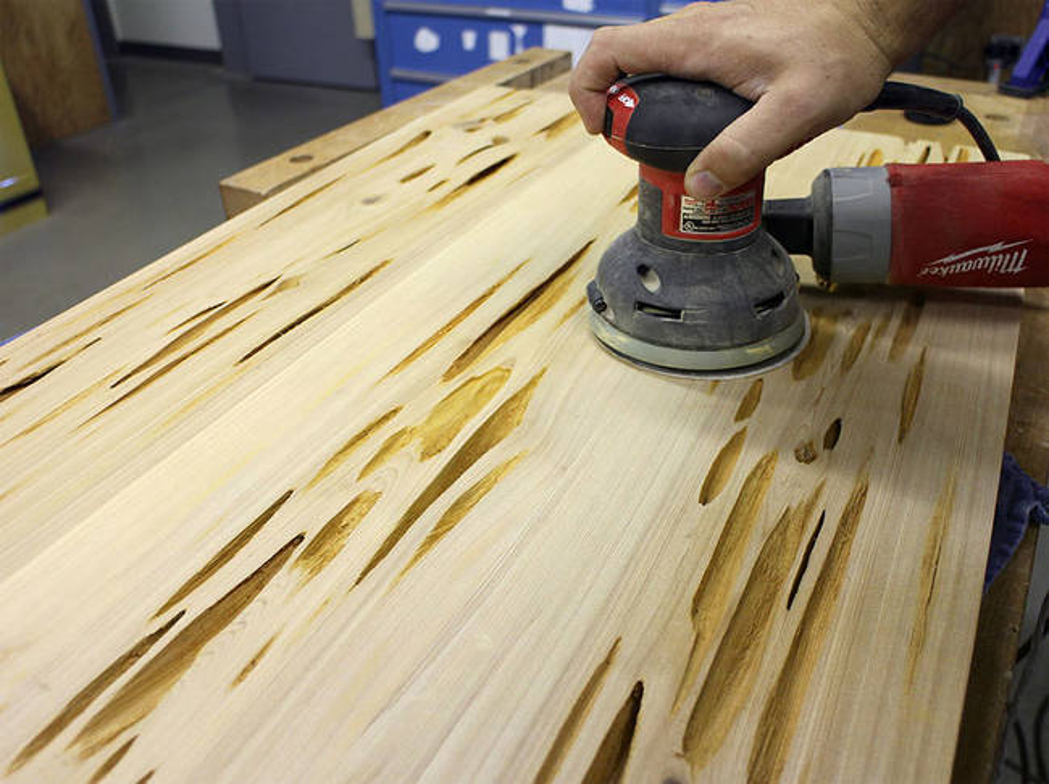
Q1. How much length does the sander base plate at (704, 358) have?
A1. Roughly 113 millimetres.

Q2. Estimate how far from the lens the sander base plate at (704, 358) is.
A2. Roughly 721 millimetres.

